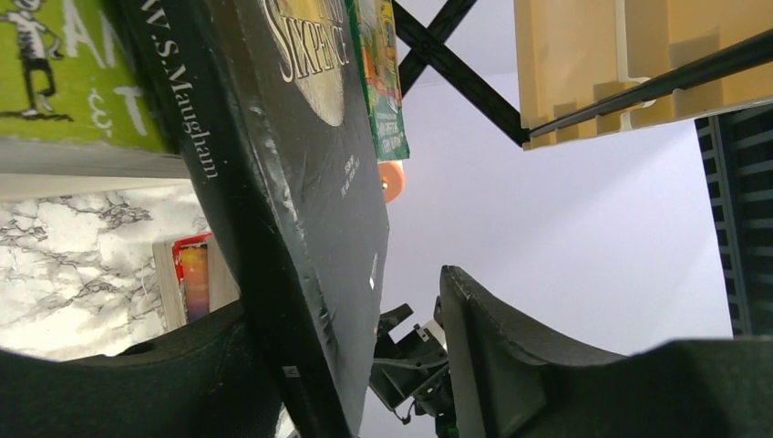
Along the camera's viewing axis, the dark-spined book at pixel (248, 61) is 76mm out.
For alignment with the dark-spined book at pixel (248, 61), the direction of travel is left.
The distance from the fingertips to the green book at pixel (78, 127) is 103mm.
